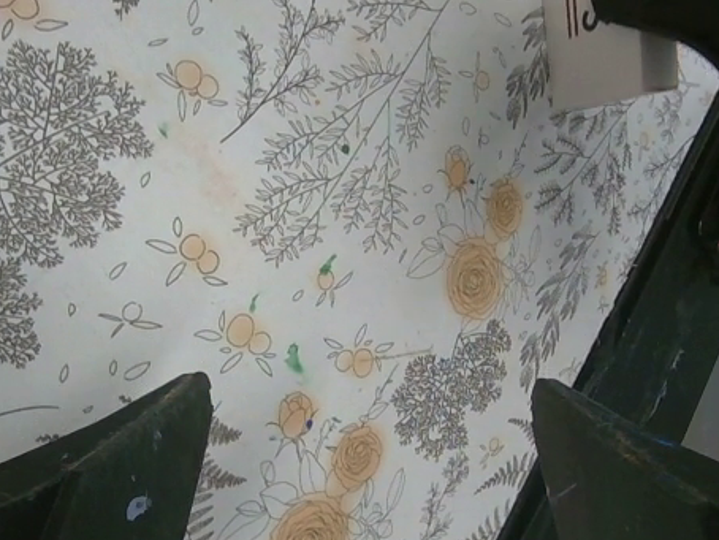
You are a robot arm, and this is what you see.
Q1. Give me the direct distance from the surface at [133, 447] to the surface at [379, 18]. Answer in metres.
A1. My estimate is 0.224 m.

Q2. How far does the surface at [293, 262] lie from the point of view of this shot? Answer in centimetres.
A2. Roughly 25.3 cm from the viewpoint.

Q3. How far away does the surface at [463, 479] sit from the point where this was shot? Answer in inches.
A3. 12.3 in, roughly.

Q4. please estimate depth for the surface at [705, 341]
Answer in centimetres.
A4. Somewhere near 46.1 cm.

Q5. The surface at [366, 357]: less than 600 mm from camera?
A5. yes

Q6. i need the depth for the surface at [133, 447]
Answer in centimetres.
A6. About 10.3 cm.

